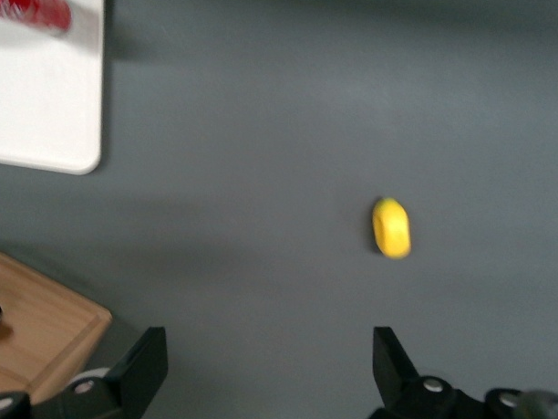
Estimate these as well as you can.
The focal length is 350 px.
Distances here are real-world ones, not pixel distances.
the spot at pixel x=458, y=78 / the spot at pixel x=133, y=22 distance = 44.7 centimetres
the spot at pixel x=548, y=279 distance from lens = 56.9 centimetres
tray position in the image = x=42, y=94
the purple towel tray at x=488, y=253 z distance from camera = Not in view
